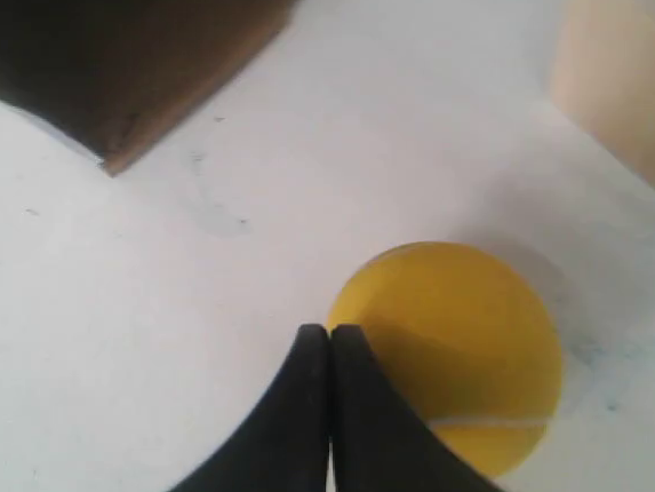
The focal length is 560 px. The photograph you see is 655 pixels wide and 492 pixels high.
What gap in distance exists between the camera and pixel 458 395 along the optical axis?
11.5cm

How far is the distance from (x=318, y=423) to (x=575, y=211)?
0.136 metres

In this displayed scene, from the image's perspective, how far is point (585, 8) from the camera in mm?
152

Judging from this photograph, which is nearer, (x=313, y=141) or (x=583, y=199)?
(x=583, y=199)

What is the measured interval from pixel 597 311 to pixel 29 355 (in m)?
0.189

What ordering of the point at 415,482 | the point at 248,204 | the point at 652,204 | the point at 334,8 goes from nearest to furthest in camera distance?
the point at 415,482 → the point at 652,204 → the point at 248,204 → the point at 334,8

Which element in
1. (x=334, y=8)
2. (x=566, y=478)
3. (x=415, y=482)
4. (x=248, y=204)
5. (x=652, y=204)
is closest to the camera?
(x=415, y=482)

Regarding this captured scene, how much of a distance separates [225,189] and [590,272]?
5.07 inches

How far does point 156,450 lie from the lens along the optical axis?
18.1 cm

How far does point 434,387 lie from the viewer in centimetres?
11.5

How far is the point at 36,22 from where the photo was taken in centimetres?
16.2

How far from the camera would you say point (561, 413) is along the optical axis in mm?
163

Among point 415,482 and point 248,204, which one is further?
point 248,204

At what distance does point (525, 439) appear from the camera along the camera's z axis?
0.124 m

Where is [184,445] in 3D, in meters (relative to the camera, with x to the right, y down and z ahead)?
(-0.045, 0.062, 0.180)

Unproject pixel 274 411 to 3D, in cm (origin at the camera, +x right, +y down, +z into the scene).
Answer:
(-0.8, 2.4, 8.4)

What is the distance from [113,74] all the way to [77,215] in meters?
0.058

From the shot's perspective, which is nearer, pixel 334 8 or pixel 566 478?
pixel 566 478

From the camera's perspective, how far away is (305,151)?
21.3 cm

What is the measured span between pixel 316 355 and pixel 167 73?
0.162m

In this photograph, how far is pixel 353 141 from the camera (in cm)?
21.1

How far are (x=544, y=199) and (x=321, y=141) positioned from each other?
0.082 m

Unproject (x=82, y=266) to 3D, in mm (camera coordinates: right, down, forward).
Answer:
(-92, 7, 212)
